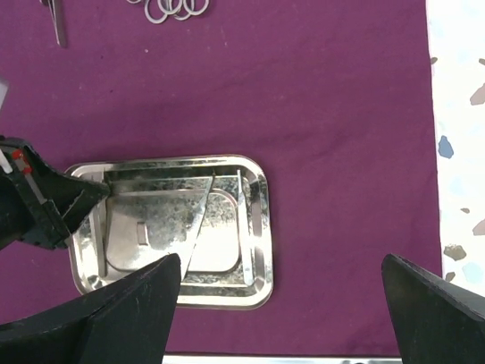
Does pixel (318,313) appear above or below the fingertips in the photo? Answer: Below
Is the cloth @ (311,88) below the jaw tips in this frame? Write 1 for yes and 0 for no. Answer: 0
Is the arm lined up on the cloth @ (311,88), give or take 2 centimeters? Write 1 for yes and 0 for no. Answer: 0
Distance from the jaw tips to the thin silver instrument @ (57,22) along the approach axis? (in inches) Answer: About 12.5 inches
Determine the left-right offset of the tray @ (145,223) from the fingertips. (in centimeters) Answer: 15.5 centimeters left
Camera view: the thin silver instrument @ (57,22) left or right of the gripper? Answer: Left
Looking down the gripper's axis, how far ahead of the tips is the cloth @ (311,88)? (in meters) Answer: About 0.228 meters
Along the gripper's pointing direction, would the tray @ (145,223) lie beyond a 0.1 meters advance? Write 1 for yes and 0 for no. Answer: 1
